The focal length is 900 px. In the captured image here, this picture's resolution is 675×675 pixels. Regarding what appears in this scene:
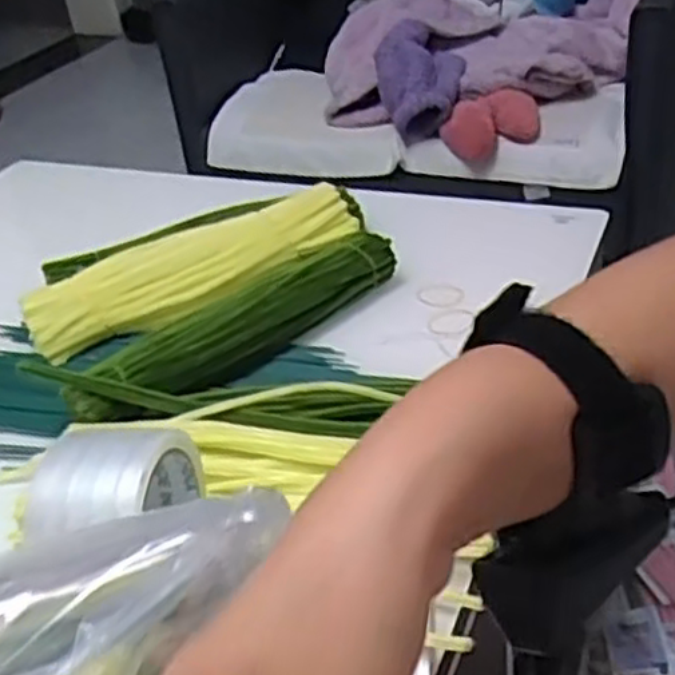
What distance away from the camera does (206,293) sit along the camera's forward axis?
81.4 cm

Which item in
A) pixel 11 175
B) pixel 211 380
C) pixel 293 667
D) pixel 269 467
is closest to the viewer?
pixel 293 667

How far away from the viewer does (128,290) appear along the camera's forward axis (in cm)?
80.3

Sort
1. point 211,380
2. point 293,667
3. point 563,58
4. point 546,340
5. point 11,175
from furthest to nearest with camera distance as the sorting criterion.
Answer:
point 563,58 → point 11,175 → point 211,380 → point 546,340 → point 293,667

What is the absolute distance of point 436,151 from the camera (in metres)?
1.53

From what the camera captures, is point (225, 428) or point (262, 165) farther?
point (262, 165)

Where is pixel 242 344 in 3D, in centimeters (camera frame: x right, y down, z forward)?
(-7.4, 0.5, 71.7)

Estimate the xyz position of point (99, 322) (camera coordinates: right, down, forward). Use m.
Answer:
(-0.203, -0.013, 0.784)

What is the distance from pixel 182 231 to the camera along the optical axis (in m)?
0.86

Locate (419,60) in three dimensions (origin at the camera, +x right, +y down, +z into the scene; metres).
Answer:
(0.140, -0.476, 1.523)

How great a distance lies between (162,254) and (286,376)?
0.633 feet

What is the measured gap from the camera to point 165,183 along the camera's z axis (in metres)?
1.13

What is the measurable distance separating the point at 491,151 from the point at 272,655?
1.38 meters

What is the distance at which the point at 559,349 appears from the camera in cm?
26.4

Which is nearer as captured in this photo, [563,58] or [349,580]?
[349,580]

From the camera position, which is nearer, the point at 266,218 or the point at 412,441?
the point at 412,441

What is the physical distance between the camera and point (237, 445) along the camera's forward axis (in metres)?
0.61

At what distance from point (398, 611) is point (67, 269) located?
68.3 centimetres

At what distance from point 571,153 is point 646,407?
4.086 feet

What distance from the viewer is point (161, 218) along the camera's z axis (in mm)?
1180

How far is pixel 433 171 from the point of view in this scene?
1.52 m
